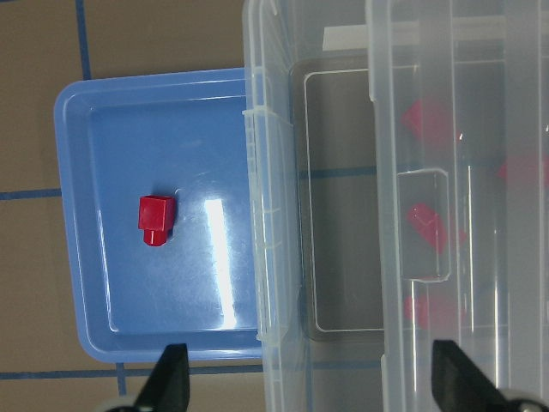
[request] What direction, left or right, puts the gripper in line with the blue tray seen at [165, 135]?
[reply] left
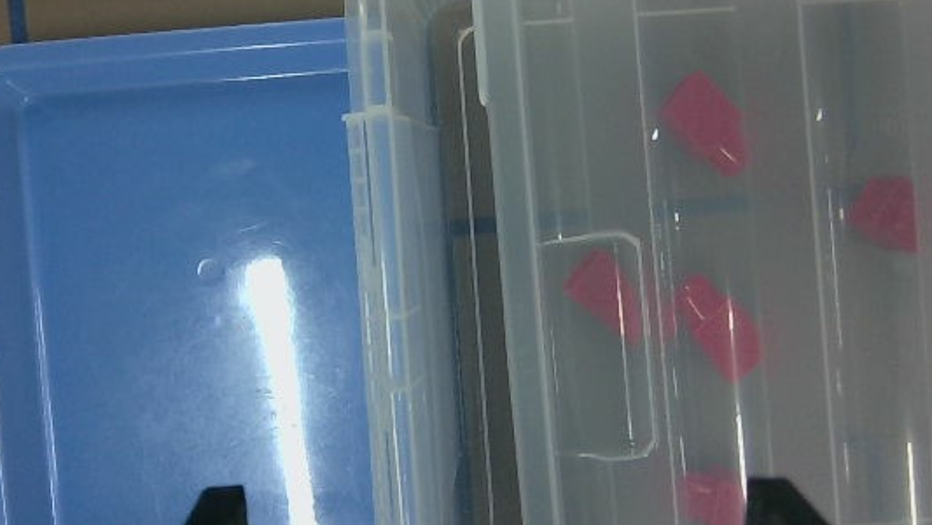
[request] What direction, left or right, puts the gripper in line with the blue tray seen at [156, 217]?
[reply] left
